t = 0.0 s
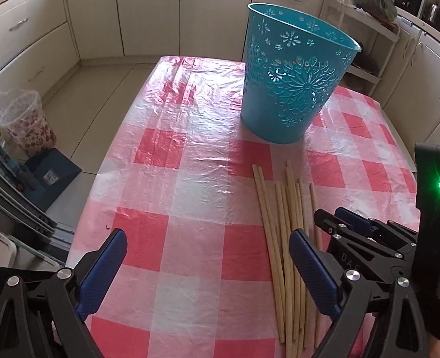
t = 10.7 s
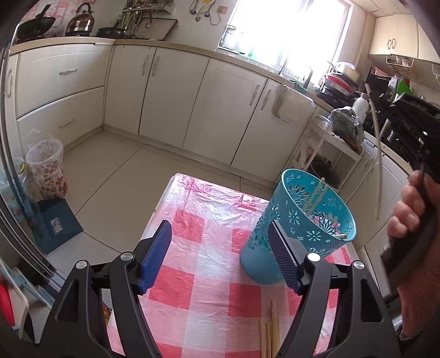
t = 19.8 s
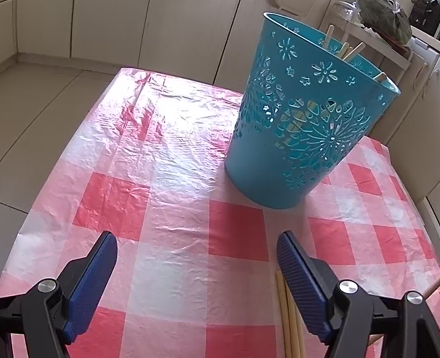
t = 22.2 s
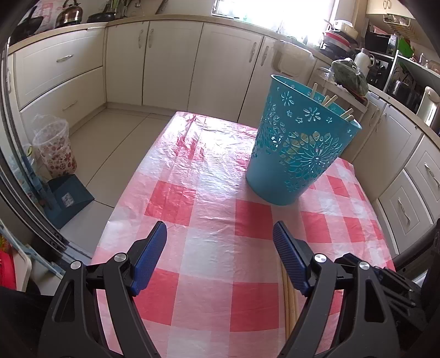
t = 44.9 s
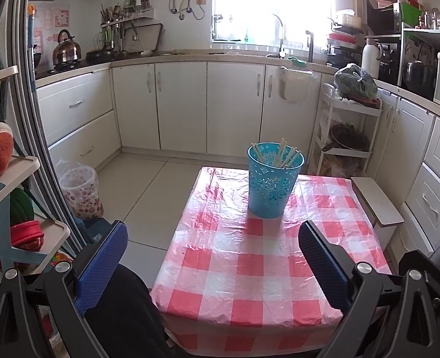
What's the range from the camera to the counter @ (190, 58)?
1190 mm or so.
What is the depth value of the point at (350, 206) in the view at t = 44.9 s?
Around 556 mm.
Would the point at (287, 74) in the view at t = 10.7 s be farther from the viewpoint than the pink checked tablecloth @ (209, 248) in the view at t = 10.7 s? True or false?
True.
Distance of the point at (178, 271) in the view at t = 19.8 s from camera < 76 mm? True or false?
False.
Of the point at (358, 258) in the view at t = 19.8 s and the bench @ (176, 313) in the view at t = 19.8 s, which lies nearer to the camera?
The bench @ (176, 313) in the view at t = 19.8 s, by the look of it.
